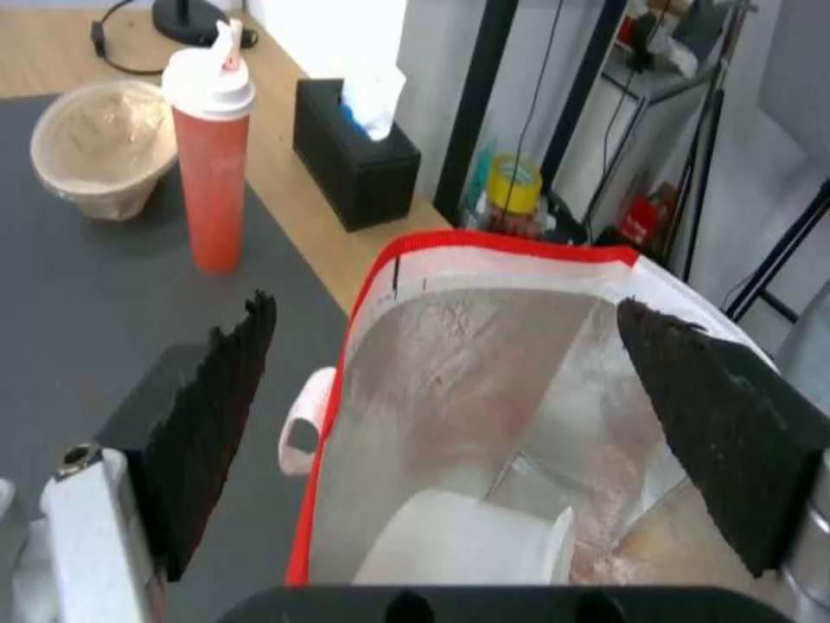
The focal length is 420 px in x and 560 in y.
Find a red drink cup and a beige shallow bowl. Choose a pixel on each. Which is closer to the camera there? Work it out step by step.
Red drink cup: at (210, 173), depth: about 45.3 cm
Beige shallow bowl: at (95, 145), depth: about 56.0 cm
Compare the depths: 45.3 < 56.0
Answer: red drink cup
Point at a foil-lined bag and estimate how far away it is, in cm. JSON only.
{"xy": [484, 260], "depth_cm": 22.3}
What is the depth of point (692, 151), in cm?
211.4
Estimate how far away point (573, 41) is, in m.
1.108
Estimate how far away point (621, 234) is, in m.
2.249
